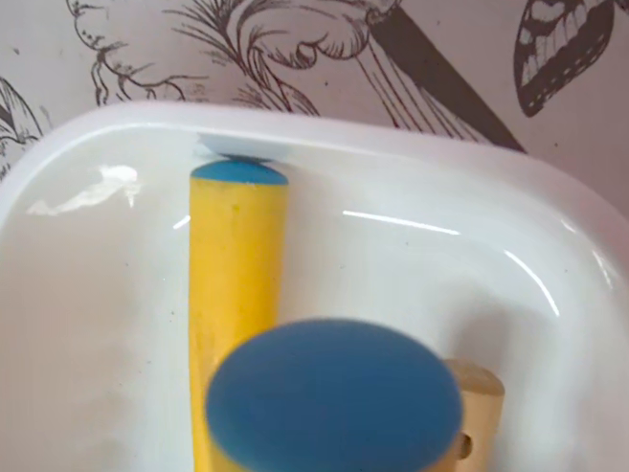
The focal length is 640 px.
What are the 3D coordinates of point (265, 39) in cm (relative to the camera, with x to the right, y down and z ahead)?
(-1.5, -5.4, 20.5)

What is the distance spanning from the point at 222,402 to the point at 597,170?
154 mm

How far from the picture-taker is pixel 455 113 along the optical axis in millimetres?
190

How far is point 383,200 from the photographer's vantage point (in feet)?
0.628

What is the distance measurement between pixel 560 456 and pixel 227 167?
12.1 centimetres

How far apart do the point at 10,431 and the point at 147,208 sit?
6.9 centimetres

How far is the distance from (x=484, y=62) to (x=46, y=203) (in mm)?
123

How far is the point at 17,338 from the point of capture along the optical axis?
0.164 meters

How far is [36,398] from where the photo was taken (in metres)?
0.173

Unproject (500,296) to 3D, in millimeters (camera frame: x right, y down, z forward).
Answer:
(54, 17, 184)

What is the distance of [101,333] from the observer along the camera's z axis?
19.8 cm

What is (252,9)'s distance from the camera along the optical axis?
206 mm

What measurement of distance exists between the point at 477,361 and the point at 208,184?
0.090m

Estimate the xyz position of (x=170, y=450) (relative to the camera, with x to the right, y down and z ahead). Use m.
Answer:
(-0.049, 0.069, 0.215)

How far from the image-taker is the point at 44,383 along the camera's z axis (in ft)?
0.577

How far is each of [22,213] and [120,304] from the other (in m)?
0.052

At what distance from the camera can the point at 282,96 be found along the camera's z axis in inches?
8.01

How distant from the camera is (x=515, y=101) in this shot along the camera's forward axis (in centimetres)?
18.6
